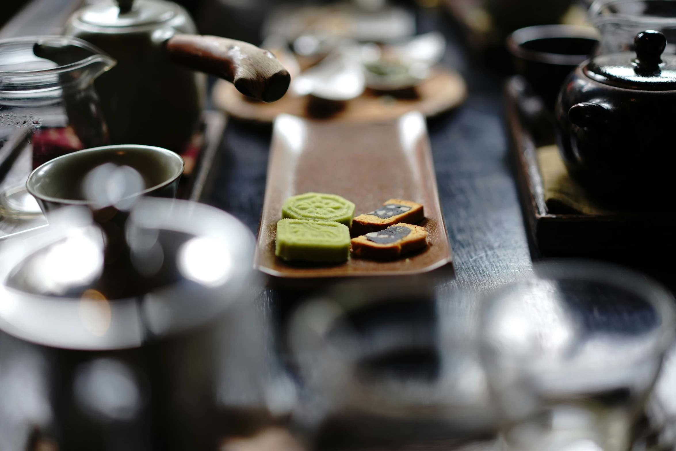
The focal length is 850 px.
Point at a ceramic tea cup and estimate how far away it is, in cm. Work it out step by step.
Position in the image: (82, 163)
Opposite edges: (26, 185), (182, 165)
Size in the image = √((182 - 26)² + (185 - 165)²) = 157 px
Real size ≈ 8.0 cm
Distance = focal length · real size / size in the image = 850 · 8.0 / 157 = 43.3 cm
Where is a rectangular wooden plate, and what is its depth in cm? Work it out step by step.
Position in the image: (355, 180)
Opposite edges: (268, 178), (437, 193)
Size in the image = √((437 - 268)² + (193 - 178)²) = 170 px
Real size ≈ 11.2 cm
Distance = focal length · real size / size in the image = 850 · 11.2 / 170 = 56.0 cm
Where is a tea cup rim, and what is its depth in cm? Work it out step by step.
Position in the image: (99, 149)
Opposite edges: (26, 183), (182, 159)
Size in the image = √((182 - 26)² + (183 - 159)²) = 158 px
Real size ≈ 7.8 cm
Distance = focal length · real size / size in the image = 850 · 7.8 / 158 = 42.0 cm
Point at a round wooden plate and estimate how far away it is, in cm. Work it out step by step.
Position in the image: (357, 108)
Opposite edges: (217, 106), (466, 94)
Size in the image = √((466 - 217)² + (106 - 94)²) = 249 px
Real size ≈ 21.2 cm
Distance = focal length · real size / size in the image = 850 · 21.2 / 249 = 72.4 cm
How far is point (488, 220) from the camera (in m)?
0.525
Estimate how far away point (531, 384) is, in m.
0.322
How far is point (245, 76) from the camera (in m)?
0.465
